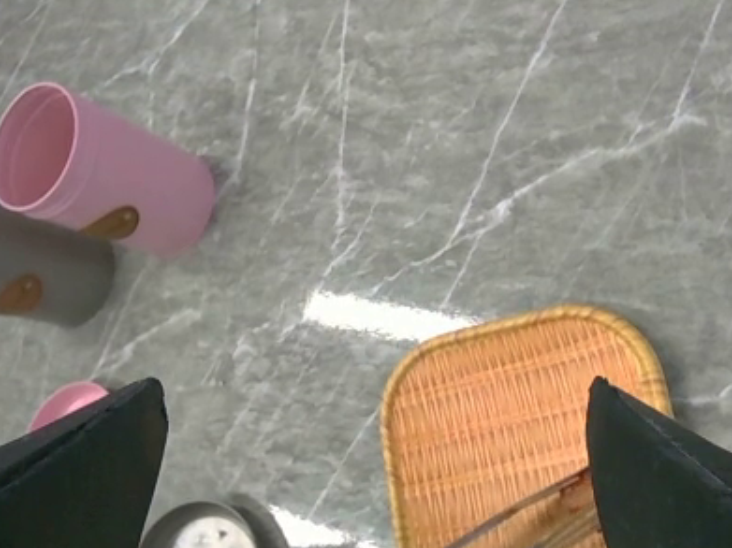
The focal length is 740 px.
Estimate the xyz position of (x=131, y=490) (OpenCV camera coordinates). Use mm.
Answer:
(-42, 39, 131)

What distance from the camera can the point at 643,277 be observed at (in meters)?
0.49

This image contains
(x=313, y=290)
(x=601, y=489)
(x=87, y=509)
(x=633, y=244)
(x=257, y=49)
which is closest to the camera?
(x=87, y=509)

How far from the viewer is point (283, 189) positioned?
2.153 feet

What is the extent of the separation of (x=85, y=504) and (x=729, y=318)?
439 mm

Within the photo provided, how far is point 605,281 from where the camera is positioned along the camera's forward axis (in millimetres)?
499

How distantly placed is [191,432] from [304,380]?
0.12 m

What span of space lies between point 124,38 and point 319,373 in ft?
1.50

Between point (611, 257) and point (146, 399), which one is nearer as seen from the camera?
point (146, 399)

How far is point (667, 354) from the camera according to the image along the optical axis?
46.9 cm

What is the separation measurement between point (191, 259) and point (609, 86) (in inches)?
15.52

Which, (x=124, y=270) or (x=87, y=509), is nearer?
(x=87, y=509)

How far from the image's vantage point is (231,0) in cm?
74.3

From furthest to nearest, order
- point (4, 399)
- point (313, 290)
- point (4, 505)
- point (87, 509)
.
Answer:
point (4, 399) > point (313, 290) > point (87, 509) > point (4, 505)

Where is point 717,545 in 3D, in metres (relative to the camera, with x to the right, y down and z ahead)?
(0.042, 0.032, 0.084)

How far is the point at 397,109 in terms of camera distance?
24.26 inches

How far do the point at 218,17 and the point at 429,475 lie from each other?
49.9cm

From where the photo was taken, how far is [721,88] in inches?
19.28

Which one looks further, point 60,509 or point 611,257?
point 611,257

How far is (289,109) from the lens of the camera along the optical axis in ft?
2.21

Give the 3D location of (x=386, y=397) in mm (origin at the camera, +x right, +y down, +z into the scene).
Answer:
(15, 90, 532)

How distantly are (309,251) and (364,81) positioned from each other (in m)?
0.15

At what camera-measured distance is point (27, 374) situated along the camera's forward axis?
2.530 ft
